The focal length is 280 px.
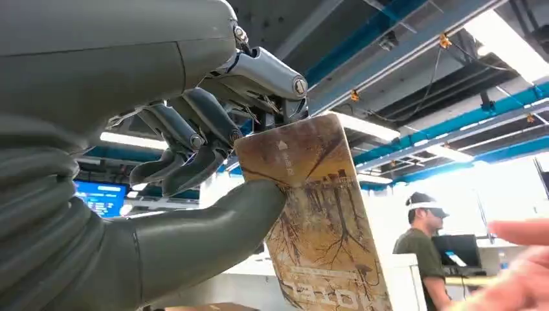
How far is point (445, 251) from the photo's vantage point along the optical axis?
2.348 m

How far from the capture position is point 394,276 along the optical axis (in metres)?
0.391

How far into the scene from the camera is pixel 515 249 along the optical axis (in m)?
2.040

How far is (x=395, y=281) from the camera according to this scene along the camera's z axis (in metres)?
0.391
